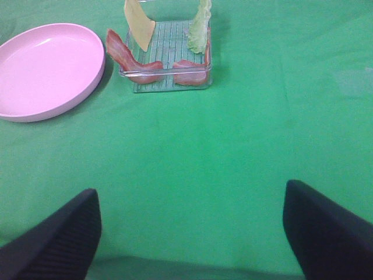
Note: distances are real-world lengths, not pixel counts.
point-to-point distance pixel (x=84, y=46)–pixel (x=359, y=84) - 0.44 m
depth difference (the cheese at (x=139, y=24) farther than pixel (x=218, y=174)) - 0.14 m
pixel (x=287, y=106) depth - 0.40 m
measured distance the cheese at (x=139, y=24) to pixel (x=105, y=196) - 0.29 m
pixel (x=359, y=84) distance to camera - 0.41 m
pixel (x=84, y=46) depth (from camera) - 0.51 m
